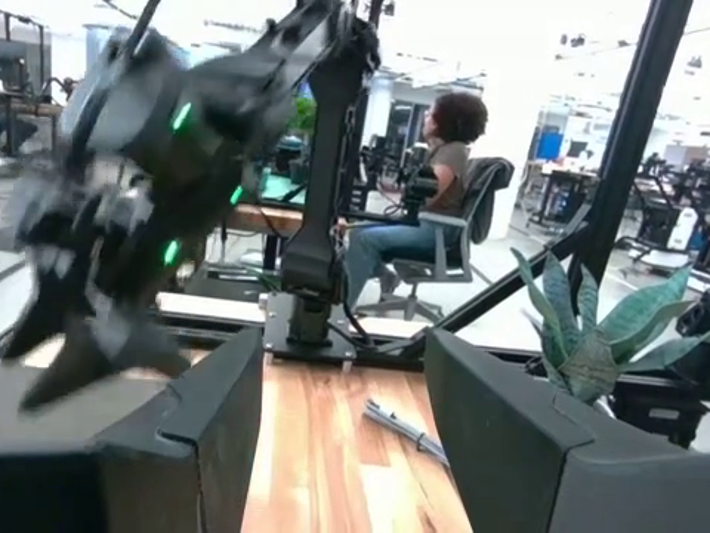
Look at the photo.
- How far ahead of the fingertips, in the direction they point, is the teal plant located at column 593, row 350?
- 0.292 meters
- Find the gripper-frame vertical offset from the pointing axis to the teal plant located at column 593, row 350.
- 0.164 meters down
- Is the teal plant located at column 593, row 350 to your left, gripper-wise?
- nope
